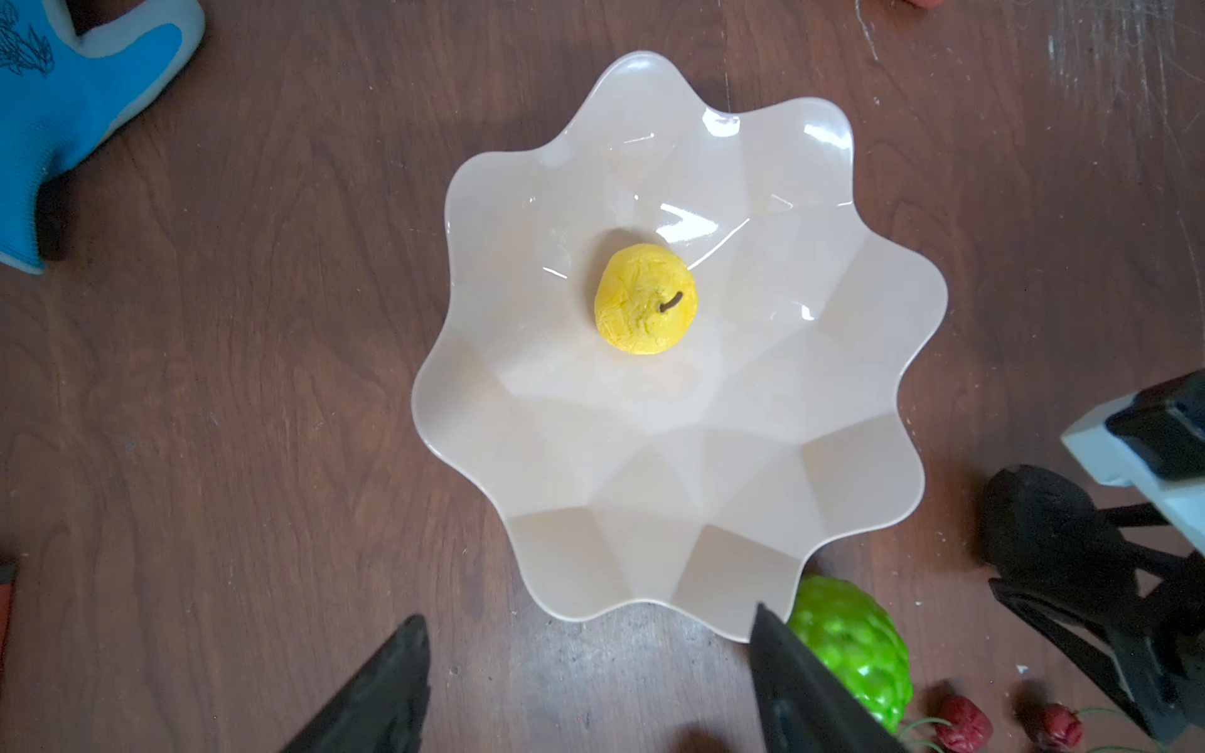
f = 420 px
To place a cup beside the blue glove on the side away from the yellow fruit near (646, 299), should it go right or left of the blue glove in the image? left
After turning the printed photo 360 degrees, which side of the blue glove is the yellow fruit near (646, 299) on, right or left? right
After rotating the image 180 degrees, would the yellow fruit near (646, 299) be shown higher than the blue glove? yes
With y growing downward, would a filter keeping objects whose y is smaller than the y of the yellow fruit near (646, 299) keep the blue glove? yes
